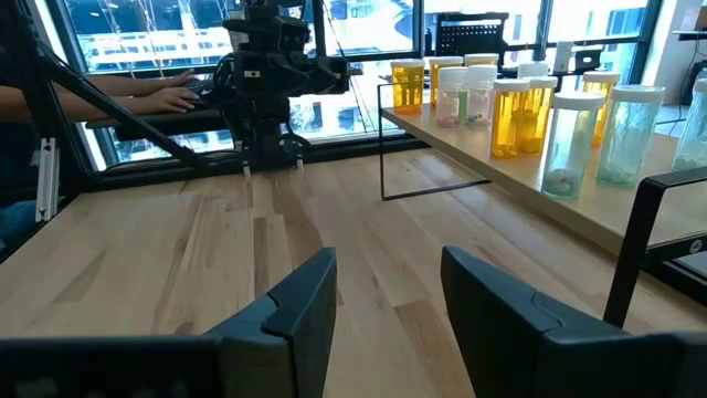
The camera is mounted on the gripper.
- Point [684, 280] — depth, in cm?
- 36.0 cm
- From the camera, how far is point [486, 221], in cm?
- 49.7 cm
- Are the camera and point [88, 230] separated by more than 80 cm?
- no
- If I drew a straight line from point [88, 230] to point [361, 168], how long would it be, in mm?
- 459 mm
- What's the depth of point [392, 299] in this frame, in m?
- 0.361 m
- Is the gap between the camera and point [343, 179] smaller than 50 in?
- yes
